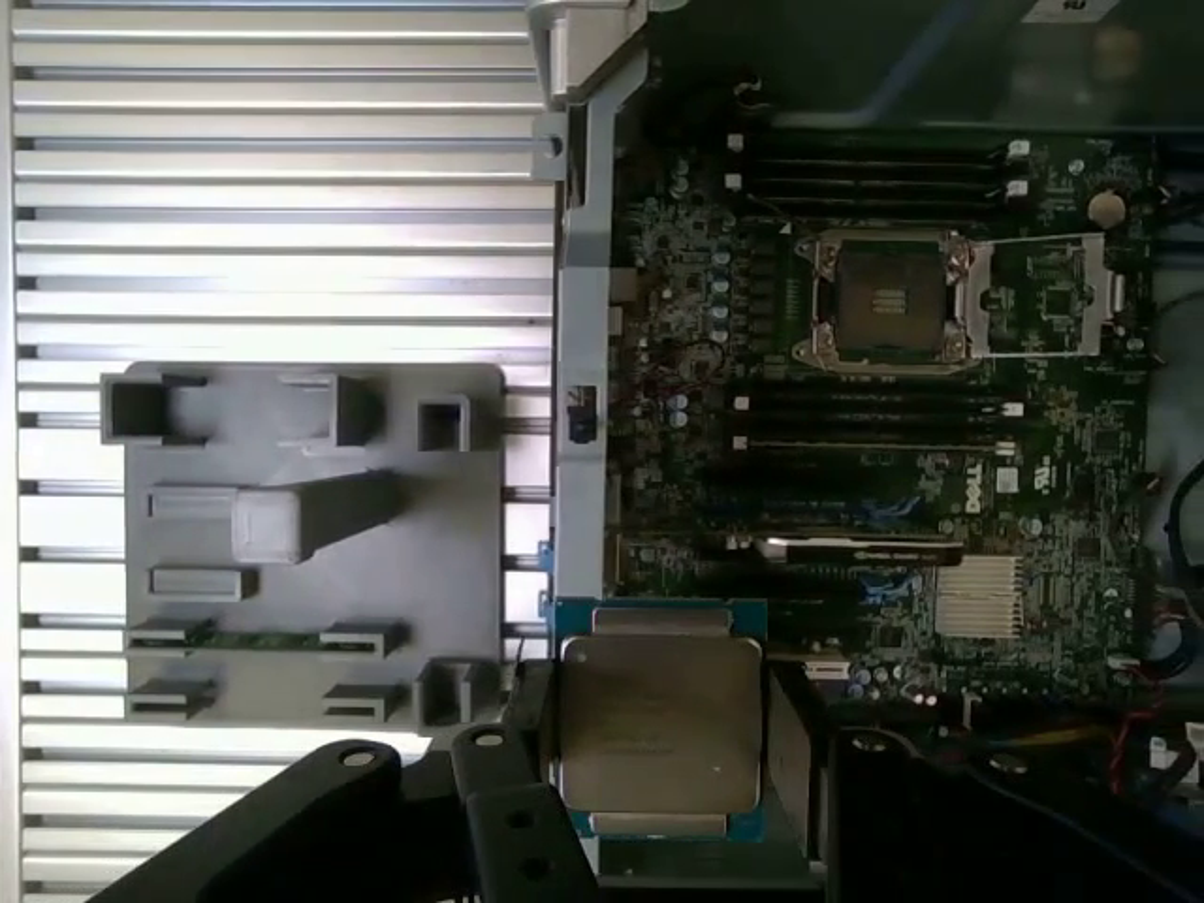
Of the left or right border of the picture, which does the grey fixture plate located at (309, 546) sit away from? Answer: right
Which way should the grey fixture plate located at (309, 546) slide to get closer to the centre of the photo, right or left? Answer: right
